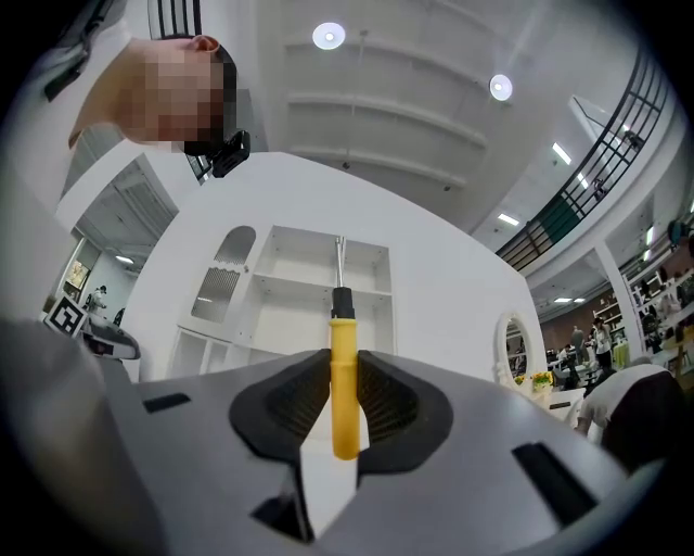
Prompt: What's nearer the camera in this picture, point (x=445, y=213) or the screwdriver at (x=343, y=376)?
Response: The screwdriver at (x=343, y=376).

Prompt: distance camera point (x=344, y=413)
Response: 0.10 m.

Prompt: Quick one: depth of point (x=287, y=344)?
Response: 0.80 m.

Prompt: Where along the depth axis is point (x=233, y=184), counting from the camera?
Response: 1.46 m.

Prompt: The screwdriver at (x=343, y=376) to point (x=287, y=344), how far?
Response: 0.82 m.

Prompt: Point (x=485, y=218) or point (x=272, y=166), farther from camera?
Response: Point (x=485, y=218).

Prompt: Could you estimate how far point (x=345, y=265) is from the camera?
Response: 1.10 m.

